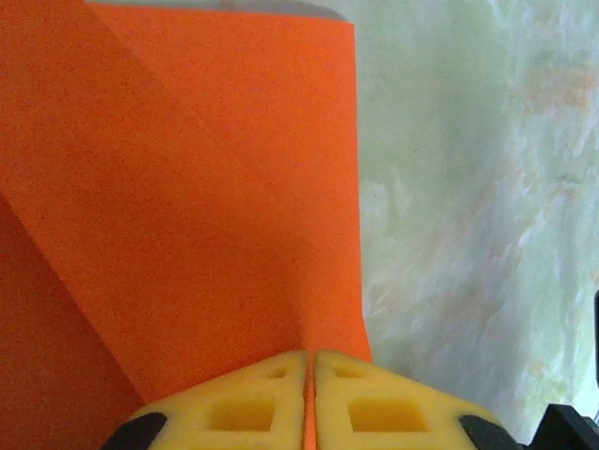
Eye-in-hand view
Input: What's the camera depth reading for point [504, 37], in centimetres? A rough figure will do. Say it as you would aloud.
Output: fifteen centimetres
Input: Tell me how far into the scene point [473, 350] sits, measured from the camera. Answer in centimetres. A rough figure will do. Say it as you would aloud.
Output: eighteen centimetres
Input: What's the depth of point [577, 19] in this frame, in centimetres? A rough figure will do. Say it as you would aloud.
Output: twenty-one centimetres
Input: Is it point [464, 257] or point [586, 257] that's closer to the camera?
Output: point [464, 257]
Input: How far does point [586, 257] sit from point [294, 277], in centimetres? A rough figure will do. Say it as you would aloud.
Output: thirty-one centimetres
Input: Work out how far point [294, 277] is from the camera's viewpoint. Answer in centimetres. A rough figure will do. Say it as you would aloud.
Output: nine centimetres
